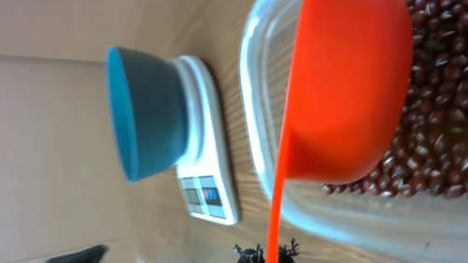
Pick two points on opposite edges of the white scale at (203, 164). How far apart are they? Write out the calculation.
Actual size ≈ 21.5 cm
Edges: (184, 55), (212, 221)
Apparent size = √((212 - 184)² + (221 - 55)²) = 168 px
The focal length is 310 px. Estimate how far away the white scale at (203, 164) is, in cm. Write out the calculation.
Distance from the camera = focal length × actual size / apparent size = 310 × 21.5 / 168 = 39.7 cm
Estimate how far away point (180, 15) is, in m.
0.446
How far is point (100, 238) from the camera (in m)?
1.047
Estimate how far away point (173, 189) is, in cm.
59.4
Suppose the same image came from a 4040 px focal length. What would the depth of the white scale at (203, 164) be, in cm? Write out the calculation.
Distance from the camera = focal length × actual size / apparent size = 4040 × 21.5 / 168 = 517.0 cm
